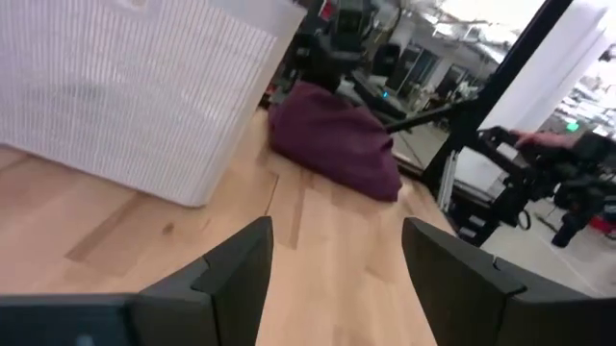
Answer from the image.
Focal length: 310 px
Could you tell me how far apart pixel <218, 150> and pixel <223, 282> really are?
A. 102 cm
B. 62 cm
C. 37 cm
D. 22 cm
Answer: D
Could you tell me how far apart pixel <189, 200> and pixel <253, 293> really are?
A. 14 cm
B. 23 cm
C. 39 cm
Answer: B
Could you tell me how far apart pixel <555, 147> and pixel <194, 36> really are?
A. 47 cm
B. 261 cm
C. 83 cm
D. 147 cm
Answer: C
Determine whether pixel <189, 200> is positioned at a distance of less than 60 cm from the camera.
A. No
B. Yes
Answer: B
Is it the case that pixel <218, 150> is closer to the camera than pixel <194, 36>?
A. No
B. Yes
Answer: A
